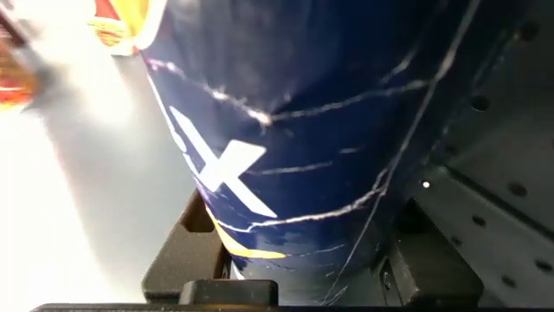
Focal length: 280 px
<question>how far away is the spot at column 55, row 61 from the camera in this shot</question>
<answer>0.331 m.</answer>
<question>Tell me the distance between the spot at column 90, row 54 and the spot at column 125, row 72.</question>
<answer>0.067 m.</answer>
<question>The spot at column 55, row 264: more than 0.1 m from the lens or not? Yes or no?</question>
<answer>Yes.</answer>
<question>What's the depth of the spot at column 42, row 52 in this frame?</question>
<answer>0.345 m.</answer>
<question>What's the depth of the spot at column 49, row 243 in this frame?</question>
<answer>0.208 m.</answer>
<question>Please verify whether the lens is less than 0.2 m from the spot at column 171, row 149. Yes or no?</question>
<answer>No.</answer>
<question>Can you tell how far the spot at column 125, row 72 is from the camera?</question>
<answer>0.305 m.</answer>
